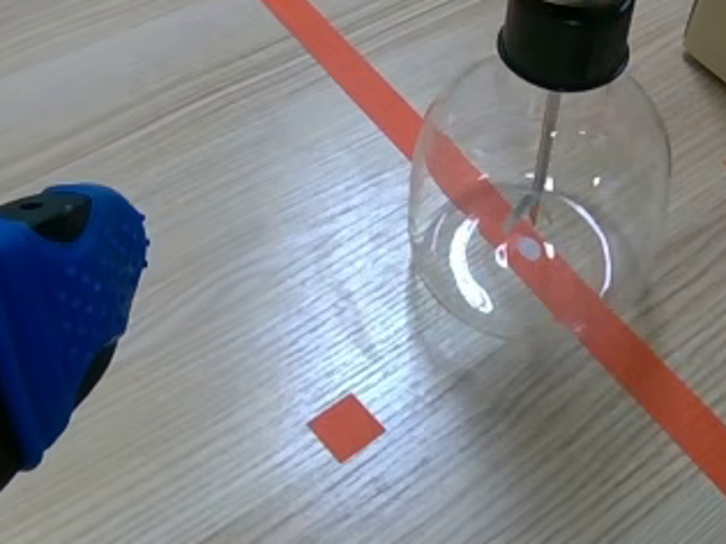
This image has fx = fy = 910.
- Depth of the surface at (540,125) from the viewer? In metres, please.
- 0.278m
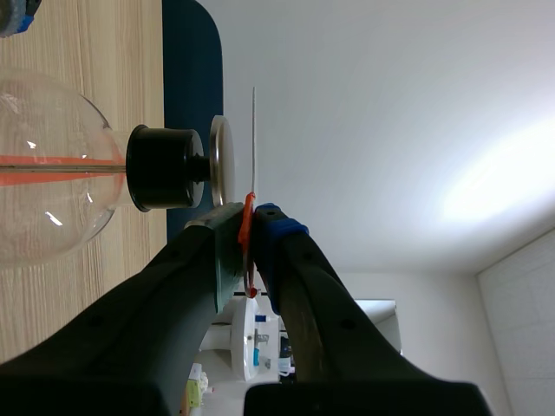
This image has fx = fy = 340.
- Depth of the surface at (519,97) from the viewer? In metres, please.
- 1.110m
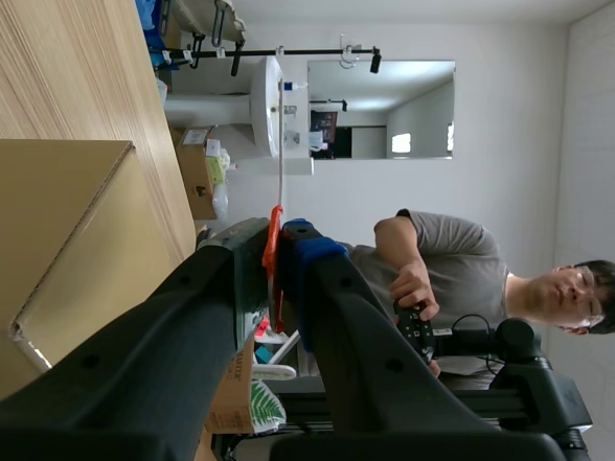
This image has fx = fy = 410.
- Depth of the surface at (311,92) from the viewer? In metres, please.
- 2.558m
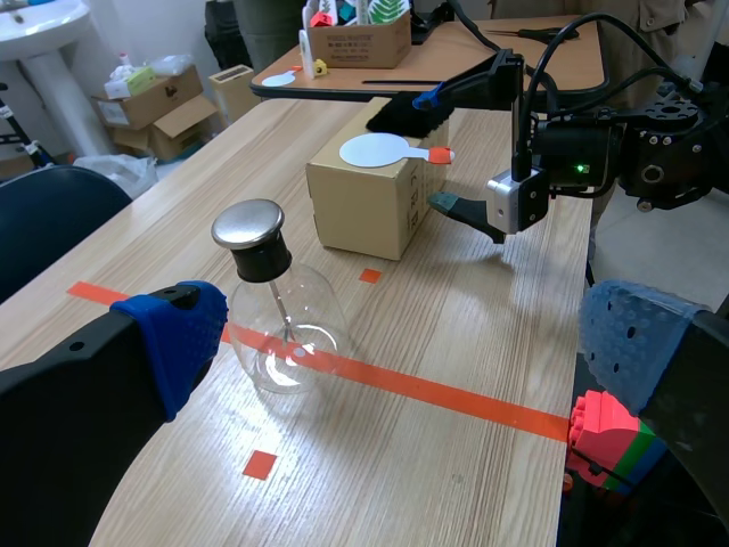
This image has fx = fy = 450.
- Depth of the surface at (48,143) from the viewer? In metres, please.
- 2.186m
